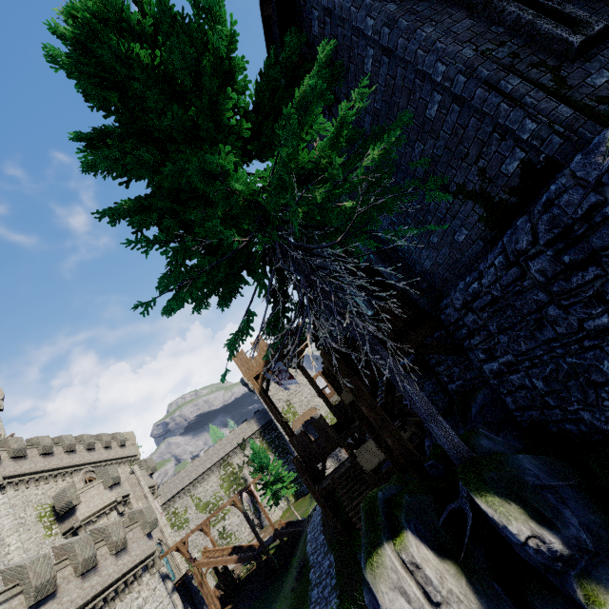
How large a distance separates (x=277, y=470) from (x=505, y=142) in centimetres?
3950

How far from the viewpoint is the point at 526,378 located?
580cm

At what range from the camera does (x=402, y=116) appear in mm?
4289

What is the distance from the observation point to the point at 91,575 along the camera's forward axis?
17.9 m

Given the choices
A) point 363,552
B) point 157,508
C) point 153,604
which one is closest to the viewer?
point 363,552

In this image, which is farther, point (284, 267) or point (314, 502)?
point (314, 502)

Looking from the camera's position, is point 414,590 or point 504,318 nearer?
point 414,590

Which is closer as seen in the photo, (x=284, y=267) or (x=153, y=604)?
(x=284, y=267)

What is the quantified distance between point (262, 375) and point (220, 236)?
71.4ft

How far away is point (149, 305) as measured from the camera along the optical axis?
3674 mm

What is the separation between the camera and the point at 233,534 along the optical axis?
5197cm

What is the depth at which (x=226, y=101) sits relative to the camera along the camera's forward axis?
4.31 meters

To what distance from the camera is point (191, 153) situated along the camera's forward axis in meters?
4.63

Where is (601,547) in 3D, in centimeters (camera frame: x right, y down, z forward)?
(319, 261, 326)

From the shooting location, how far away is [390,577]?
4000 mm

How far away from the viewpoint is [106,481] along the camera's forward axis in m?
29.6

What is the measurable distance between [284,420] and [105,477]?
804 inches

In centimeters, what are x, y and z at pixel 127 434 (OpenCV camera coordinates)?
(-2557, 1872, 4388)

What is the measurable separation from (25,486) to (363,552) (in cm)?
3562

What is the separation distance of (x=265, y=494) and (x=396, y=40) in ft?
135

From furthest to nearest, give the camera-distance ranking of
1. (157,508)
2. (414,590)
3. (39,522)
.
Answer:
(157,508), (39,522), (414,590)

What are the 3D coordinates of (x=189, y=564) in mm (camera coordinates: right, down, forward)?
(-10332, 23450, 27438)

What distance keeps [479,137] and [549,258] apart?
2.02m
